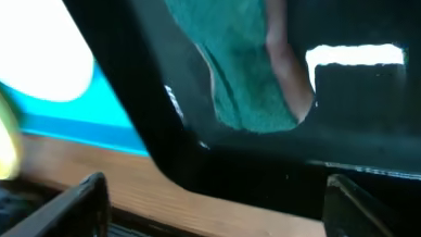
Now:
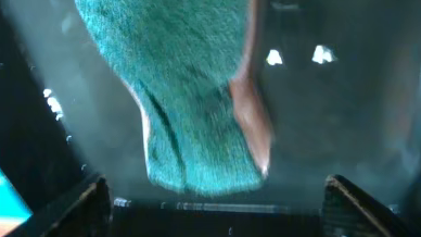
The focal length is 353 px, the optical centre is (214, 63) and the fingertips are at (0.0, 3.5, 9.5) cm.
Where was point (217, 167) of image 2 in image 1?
[260, 112]
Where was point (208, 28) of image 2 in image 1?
[237, 1]
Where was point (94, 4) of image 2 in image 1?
out of view
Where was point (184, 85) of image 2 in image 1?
[228, 43]
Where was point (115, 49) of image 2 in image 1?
[182, 18]
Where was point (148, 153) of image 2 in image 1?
[214, 100]
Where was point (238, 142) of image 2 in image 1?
[275, 93]
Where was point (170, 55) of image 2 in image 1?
[215, 21]
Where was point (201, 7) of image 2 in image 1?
out of view
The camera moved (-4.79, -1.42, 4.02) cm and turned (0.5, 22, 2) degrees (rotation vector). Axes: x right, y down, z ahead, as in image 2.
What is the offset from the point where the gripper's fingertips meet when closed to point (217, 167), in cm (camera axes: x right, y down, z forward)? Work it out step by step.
In image 1: (260, 112)
Lens distortion: small
Without the rotation = (260, 112) rotated by (-0.5, -22, -2) degrees = (124, 117)
Shift in x = 124 - 217 = -93 px
Pixels from centre = 124 - 214 = -90 px
Depth = (focal length * move right - pixels from centre * move ahead) / shift = (353 * (-4.79) - (-90) * 4.02) / (-93) = (-1690.87 - (-361.8)) / (-93) = -1329.07 / (-93) = 14.3 cm
Right of the camera = (x - centre x) * depth / focal length = (217 - 214) * 14.3 / 353 = 0.1 cm
Down from the camera = (y - centre y) * depth / focal length = (167 - 63) * 14.3 / 353 = 4.2 cm
Offset = (right, down, depth) - fingertips = (0.1, 4.2, 14.3) - (0.0, 3.5, 9.5) = (0.1, 0.7, 4.8) cm
Between the fingers? no
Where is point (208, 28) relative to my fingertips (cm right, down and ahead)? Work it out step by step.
In image 1: (237, 1)
Lens distortion: small
Without the rotation = (237, 1) rotated by (-0.5, -22, -2) degrees = (95, 3)
Shift in x = 95 - 208 = -113 px
Pixels from centre = 95 - 214 = -119 px
Depth = (focal length * move right - pixels from centre * move ahead) / shift = (353 * (-4.79) - (-119) * 4.02) / (-113) = (-1690.87 - (-478.38)) / (-113) = -1212.49 / (-113) = 10.7 cm
Right of the camera = (x - centre x) * depth / focal length = (208 - 214) * 10.7 / 353 = -0.2 cm
Down from the camera = (y - centre y) * depth / focal length = (28 - 63) * 10.7 / 353 = -1.1 cm
Offset = (right, down, depth) - fingertips = (-0.2, -1.1, 10.7) - (0.0, 3.5, 9.5) = (-0.2, -4.6, 1.2) cm
Between the fingers? no
